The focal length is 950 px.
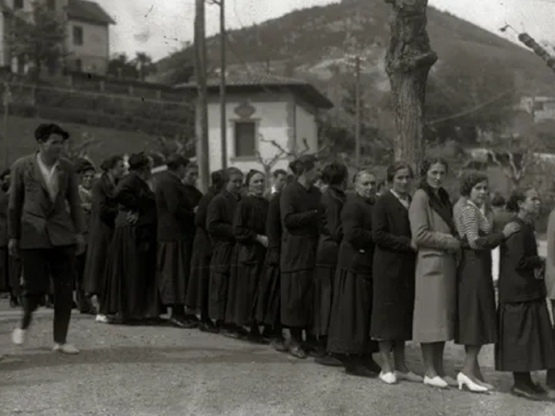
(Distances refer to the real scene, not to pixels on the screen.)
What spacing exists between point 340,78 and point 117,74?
1528cm

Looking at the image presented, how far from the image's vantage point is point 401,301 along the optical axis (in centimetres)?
756

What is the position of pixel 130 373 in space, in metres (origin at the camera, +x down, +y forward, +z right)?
(1.25, 7.23, -1.10)

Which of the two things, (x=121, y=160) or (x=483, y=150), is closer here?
(x=121, y=160)

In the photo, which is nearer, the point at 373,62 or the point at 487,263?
the point at 487,263

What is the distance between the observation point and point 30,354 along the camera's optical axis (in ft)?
26.4

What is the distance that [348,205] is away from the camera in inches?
305

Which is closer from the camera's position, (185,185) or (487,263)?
(487,263)

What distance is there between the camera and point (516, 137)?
63.6 metres

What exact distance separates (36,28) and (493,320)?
49.7m

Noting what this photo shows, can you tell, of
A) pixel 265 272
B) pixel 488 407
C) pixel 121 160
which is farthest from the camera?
pixel 121 160

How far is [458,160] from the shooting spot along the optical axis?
5472 cm

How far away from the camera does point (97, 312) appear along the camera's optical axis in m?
11.2

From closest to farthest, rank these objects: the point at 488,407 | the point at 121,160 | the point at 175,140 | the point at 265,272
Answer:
the point at 488,407
the point at 265,272
the point at 121,160
the point at 175,140

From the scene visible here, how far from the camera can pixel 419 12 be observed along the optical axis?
10.0m

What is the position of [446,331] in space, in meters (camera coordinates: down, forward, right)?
(0.97, 7.41, 1.32)

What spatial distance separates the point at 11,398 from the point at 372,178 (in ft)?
10.9

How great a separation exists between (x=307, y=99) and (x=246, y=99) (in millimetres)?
3852

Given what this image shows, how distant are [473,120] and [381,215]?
5634cm

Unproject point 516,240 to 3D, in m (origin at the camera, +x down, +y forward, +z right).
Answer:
(0.25, 7.30, 1.85)

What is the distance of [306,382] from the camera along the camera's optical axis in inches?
288

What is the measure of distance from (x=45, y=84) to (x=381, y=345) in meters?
50.5

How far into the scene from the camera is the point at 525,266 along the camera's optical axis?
23.8ft
